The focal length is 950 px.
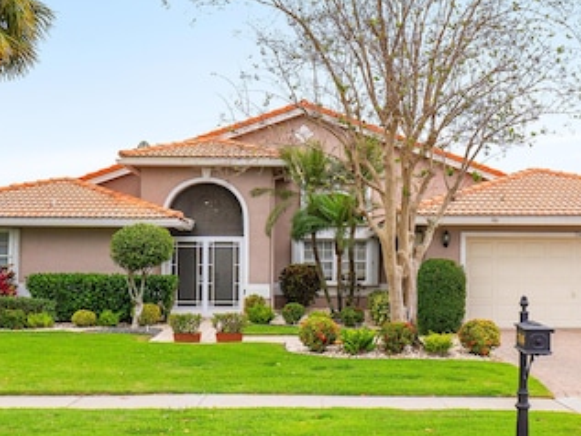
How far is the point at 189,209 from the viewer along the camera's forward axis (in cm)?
2655

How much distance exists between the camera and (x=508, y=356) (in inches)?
687

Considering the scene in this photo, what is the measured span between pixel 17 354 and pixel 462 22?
10137 millimetres

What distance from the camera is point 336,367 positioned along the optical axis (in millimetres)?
15146

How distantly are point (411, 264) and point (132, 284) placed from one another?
6.91m

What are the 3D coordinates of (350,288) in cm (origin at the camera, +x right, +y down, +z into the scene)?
(156, 182, 2473)

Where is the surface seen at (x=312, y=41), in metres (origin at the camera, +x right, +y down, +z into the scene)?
(0.42, -3.41, 18.34)

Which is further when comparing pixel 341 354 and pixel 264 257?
pixel 264 257

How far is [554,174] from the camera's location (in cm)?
2520

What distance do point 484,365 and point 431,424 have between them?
536 cm

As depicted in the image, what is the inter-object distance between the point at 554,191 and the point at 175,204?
400 inches

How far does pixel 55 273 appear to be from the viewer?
75.8 feet

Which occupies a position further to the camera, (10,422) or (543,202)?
(543,202)

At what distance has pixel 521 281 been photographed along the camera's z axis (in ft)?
74.3

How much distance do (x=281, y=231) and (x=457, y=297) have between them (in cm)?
786

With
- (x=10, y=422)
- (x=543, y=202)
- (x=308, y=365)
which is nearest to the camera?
(x=10, y=422)

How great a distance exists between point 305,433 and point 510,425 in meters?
2.26

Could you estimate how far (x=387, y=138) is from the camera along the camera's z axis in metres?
18.3

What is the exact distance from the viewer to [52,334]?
1961 cm

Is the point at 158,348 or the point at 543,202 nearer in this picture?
the point at 158,348

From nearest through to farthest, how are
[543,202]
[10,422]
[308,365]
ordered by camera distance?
[10,422], [308,365], [543,202]

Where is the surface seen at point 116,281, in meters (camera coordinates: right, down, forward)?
(-4.11, 1.49, 22.57)

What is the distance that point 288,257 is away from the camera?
1070 inches
